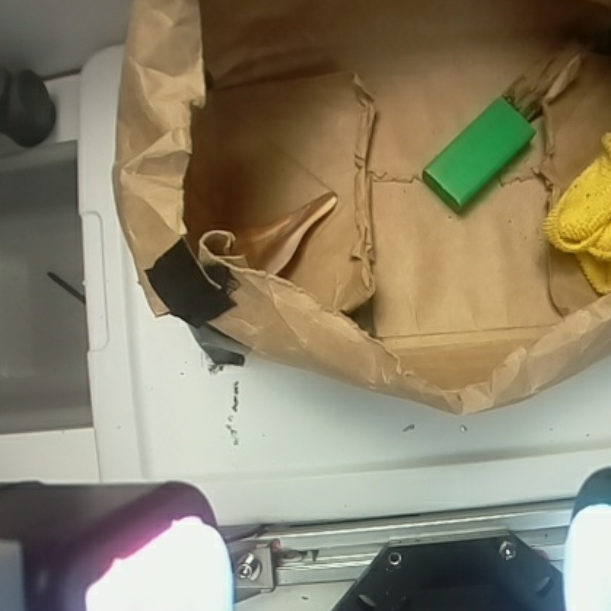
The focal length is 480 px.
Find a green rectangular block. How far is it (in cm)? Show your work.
Position in the image: (499, 133)
Edges: (437, 194), (518, 113)
Span in the image = sqrt((518 - 437)^2 + (194 - 113)^2) = 115 px
True span: about 6.3 cm
Distance from the camera = focal length * true span / span in the image = 480 * 6.3 / 115 = 26.3 cm
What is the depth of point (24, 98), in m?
0.27
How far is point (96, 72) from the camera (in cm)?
28.7
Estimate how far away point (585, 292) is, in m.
0.26
